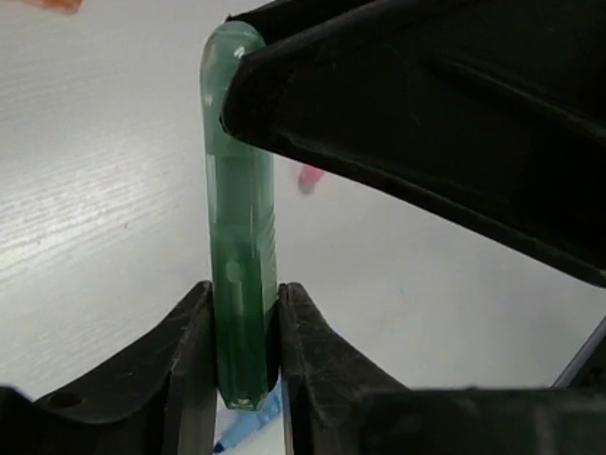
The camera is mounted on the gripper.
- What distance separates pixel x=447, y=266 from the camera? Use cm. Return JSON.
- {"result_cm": 46.5}
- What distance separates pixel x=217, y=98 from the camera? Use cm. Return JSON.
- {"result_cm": 10.4}
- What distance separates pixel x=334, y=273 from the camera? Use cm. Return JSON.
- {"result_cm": 39.9}
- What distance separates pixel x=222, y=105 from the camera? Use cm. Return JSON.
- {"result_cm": 9.9}
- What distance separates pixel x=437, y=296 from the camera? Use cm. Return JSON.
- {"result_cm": 44.6}
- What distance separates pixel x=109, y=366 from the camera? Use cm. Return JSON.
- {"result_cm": 8.8}
